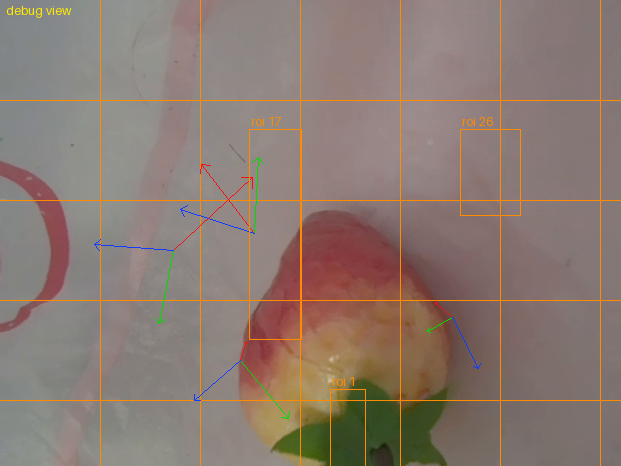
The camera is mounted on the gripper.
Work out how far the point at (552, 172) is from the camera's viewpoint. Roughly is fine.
approx. 12 cm
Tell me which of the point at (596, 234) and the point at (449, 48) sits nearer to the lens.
the point at (596, 234)
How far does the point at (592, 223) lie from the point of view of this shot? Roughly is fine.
approx. 11 cm
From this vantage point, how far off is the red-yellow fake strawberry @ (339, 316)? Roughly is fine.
approx. 12 cm
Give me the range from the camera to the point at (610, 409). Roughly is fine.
approx. 11 cm
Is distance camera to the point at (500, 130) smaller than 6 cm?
no
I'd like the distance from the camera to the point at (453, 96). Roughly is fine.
approx. 14 cm
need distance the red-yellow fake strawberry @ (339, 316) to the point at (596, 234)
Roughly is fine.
approx. 6 cm
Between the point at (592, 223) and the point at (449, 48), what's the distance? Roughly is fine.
approx. 6 cm
